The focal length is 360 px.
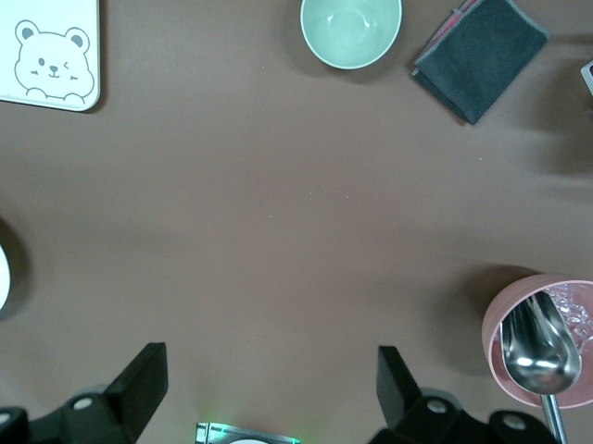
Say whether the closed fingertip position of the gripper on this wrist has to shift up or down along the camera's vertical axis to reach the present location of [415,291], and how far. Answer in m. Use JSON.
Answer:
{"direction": "down", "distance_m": 0.049}

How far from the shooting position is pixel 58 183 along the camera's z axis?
0.557m

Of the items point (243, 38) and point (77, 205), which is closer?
point (243, 38)

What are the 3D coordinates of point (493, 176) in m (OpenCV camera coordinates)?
(0.281, -0.068, 0.515)

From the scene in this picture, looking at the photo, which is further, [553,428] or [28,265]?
[28,265]

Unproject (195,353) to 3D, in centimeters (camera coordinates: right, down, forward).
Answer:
(-18.1, 22.8, 62.3)

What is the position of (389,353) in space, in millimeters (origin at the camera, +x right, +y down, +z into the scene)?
(35, 50, 138)

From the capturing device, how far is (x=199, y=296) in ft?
1.948

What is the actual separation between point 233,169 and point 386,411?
450 mm

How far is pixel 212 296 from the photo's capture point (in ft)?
1.944

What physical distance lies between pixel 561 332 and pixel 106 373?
0.744 m

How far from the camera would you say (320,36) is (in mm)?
464

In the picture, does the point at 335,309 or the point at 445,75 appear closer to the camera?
the point at 445,75

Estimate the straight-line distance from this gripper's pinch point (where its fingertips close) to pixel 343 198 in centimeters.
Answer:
39.3

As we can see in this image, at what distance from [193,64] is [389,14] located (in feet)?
0.884

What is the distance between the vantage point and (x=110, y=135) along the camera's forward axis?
1.747ft

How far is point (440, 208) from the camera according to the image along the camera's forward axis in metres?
0.532

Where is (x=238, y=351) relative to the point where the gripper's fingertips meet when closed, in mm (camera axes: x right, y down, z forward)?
(-93, 161, 453)

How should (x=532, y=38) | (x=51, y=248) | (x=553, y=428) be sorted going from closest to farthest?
(x=532, y=38) < (x=553, y=428) < (x=51, y=248)

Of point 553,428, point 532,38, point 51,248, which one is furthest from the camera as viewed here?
point 51,248

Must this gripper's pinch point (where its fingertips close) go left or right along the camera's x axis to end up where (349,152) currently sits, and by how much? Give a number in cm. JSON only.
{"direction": "right", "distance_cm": 8.4}

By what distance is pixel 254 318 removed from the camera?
0.598 m

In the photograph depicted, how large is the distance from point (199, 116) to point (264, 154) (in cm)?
10.8

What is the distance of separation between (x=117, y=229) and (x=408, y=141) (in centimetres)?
46.9

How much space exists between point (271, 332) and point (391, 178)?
0.320 meters

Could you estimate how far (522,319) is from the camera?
513mm

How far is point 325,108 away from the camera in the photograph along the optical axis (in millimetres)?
505
